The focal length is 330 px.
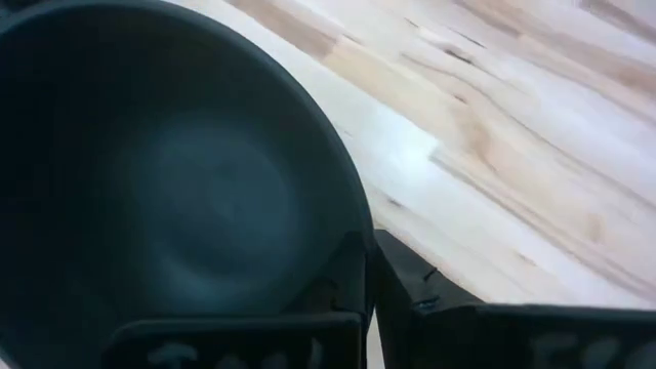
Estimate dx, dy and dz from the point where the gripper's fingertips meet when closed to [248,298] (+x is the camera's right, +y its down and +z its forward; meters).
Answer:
(-0.048, 0.033, 0.044)

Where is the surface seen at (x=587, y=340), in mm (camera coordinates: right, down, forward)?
(28, 17, 36)

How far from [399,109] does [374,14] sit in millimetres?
109

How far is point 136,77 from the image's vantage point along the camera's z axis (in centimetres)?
13.2

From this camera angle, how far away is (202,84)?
0.14 m

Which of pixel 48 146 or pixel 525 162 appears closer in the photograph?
pixel 48 146

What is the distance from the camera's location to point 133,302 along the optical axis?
15.1 cm

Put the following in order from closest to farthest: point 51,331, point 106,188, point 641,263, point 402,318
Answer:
point 402,318 → point 51,331 → point 106,188 → point 641,263

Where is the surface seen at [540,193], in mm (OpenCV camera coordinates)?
(186, 6, 291)

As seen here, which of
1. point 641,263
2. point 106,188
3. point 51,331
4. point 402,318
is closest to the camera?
point 402,318

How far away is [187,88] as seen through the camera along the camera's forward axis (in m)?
0.14

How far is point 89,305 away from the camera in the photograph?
14.4cm

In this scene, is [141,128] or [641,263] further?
[641,263]

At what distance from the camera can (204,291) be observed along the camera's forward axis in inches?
6.14

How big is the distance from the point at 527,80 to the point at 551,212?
0.12 metres

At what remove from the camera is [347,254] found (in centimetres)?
8.6

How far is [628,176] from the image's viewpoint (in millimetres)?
281

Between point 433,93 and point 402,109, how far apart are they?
0.108 ft

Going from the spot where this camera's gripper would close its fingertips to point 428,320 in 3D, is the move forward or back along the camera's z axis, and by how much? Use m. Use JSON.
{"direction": "back", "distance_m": 0.055}

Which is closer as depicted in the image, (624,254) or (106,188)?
(106,188)

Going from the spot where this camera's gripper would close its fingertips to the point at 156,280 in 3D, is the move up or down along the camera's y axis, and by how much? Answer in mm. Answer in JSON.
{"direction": "down", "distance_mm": 26}

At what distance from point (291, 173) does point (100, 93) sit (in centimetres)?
8.3

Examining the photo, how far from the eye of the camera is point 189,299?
0.509 feet

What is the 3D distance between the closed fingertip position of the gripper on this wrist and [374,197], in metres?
0.21

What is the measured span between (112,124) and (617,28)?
407 millimetres

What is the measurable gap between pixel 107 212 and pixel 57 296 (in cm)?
3.9

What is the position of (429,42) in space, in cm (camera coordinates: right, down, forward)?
(10.1, -14.4, 33.3)
